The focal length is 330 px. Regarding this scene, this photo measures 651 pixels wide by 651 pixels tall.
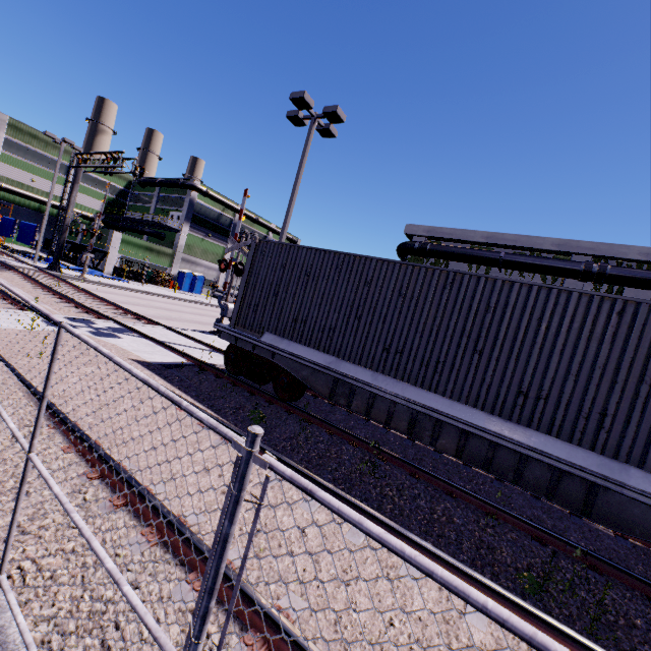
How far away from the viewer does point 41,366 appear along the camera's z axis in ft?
21.2

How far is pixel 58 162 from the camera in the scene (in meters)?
25.4

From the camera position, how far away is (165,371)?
8.53 meters

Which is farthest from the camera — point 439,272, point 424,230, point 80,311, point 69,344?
point 424,230

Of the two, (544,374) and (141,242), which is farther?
(141,242)

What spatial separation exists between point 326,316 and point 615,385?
5264 millimetres

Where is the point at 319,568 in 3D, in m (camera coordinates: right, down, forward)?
(-0.06, 2.60, 3.49)

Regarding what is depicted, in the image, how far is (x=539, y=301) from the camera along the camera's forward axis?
5504mm

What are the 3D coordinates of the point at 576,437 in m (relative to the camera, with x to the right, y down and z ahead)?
(3.88, 1.74, 5.04)

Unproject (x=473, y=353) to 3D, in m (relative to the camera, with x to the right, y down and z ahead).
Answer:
(2.69, 0.51, 5.93)

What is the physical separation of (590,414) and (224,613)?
5.51 meters

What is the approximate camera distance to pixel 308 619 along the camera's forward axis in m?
2.87

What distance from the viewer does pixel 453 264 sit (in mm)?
23547

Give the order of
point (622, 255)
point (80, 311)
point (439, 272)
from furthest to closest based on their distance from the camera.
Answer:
1. point (622, 255)
2. point (80, 311)
3. point (439, 272)

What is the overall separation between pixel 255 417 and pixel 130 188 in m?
59.4

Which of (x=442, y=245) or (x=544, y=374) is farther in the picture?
(x=442, y=245)

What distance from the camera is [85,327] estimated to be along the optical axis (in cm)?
1080

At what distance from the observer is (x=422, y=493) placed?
19.0 feet

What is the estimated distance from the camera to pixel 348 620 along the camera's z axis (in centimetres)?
297

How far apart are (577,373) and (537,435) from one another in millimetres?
1159

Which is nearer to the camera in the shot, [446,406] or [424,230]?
[446,406]

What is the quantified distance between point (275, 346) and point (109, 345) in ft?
16.6

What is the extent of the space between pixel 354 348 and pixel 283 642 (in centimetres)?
518
